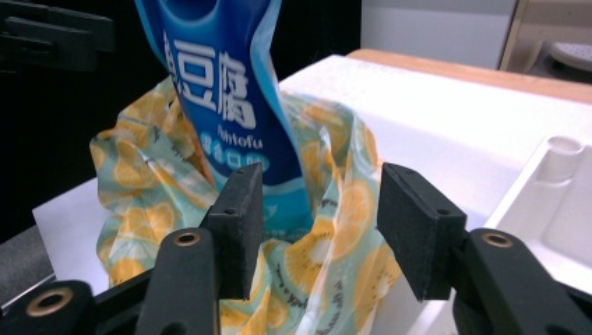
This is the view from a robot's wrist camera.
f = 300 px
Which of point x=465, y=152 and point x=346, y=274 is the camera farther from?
Point x=465, y=152.
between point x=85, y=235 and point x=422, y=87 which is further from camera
Point x=422, y=87.
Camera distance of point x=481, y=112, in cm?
35.3 centimeters.
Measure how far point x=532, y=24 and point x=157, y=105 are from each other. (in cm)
140.9 centimeters.
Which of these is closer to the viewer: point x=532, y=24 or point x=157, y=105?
Point x=157, y=105.
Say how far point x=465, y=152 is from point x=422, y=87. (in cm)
14.9 centimeters.
